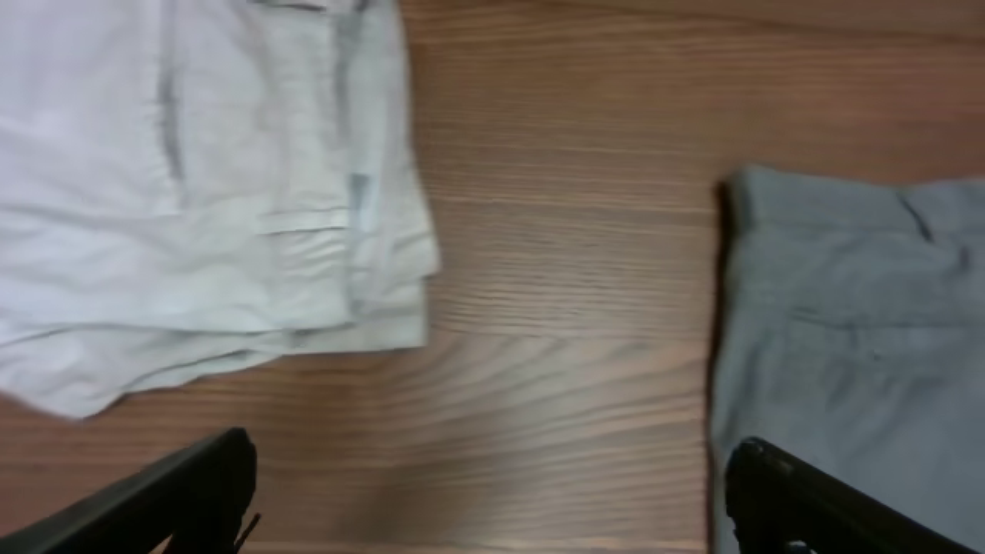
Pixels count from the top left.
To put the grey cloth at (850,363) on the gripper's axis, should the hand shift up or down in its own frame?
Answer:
Down.
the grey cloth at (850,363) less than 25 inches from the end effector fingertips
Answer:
Yes.
